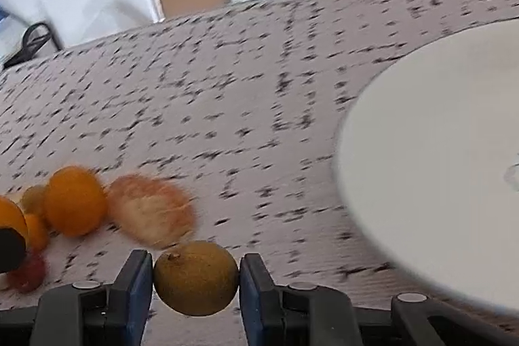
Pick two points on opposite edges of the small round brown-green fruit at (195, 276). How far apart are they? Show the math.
Actual span ≈ 1.9 cm
Edge pixels: (195, 241), (195, 315)
Apparent span = 315 − 241 = 74 px
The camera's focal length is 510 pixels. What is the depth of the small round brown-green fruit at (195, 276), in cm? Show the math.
Depth = focal length × actual span ÷ apparent span = 510 × 1.9 ÷ 74 = 13.1 cm
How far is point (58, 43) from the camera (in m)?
2.05
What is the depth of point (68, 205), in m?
0.28
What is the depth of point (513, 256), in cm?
17.3
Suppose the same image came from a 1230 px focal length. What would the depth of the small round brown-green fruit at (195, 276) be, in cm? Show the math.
Depth = focal length × actual span ÷ apparent span = 1230 × 1.9 ÷ 74 = 31.6 cm
